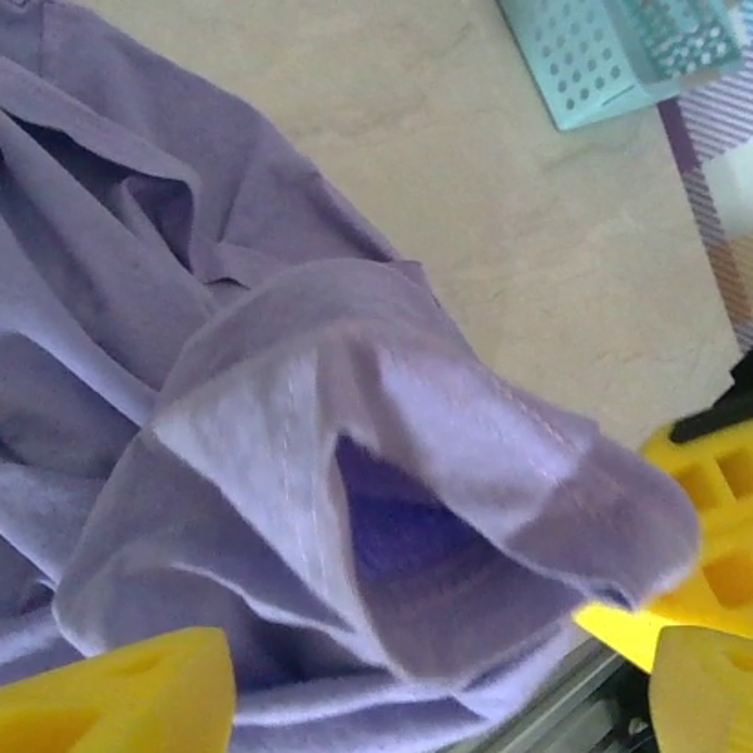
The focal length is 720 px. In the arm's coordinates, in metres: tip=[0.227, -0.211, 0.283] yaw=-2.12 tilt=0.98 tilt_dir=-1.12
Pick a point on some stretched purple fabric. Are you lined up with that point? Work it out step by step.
Stretched purple fabric: at (88, 223)
Spot straight below the gripper: (51, 644)
Offset right in the image ≈ -0.015 m (measured parallel to the ground, though from here the point appears right of the landing spot)
Offset up in the image ≈ 0.166 m
Image right, in the arm's axes = (cos(yaw), sin(yaw)) = (cos(-2.12), sin(-2.12)) = (-0.522, -0.853)
Image up, in the arm's axes = (-sin(yaw), cos(yaw)) = (0.853, -0.522)
Move = offset right · image right + offset up · image up = -0.015 · (-0.522, -0.853) + 0.166 · (0.853, -0.522) = (0.149, -0.074) m
Target = tip + move = (0.227, -0.211) + (0.149, -0.074) = (0.376, -0.285) m
Distance to move = √(0.149² + (-0.074)²) = 0.166 m
Lined up (within 0.02 m)? 0.166 ≥ 0.02, so no
